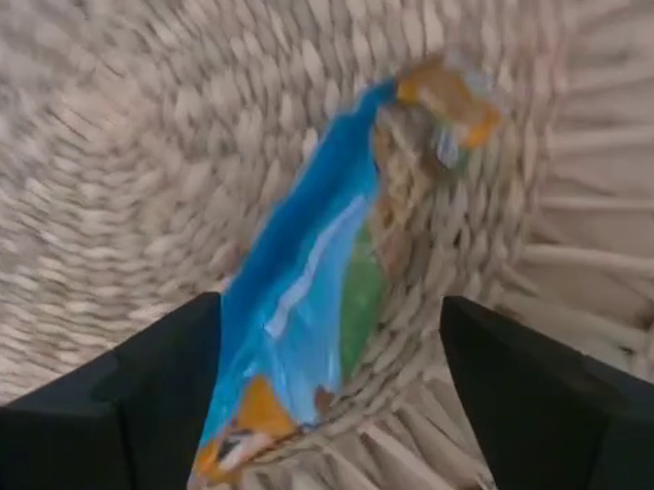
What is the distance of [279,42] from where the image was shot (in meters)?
0.123

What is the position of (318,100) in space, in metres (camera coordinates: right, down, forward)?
(-0.002, -0.040, 0.124)

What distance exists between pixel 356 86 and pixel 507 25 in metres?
0.039

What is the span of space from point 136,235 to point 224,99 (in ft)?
0.173

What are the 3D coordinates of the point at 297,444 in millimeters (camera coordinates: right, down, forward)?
(-10, 64, 143)

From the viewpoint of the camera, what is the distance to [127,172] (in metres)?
0.140

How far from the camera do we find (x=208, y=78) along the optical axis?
0.423 feet

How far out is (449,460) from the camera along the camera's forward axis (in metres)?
0.134

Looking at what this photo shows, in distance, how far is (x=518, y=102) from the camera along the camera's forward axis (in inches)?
4.50

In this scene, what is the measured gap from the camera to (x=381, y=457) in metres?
0.138

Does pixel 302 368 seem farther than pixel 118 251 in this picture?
No

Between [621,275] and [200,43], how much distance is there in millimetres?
129

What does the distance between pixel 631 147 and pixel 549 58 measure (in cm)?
2.9

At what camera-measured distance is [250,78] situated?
127 millimetres

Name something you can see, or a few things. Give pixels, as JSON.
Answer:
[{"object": "blue granola bar", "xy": [317, 274]}]

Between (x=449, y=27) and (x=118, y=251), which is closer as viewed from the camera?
(x=449, y=27)

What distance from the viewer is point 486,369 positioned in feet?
0.295

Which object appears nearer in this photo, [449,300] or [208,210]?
[449,300]
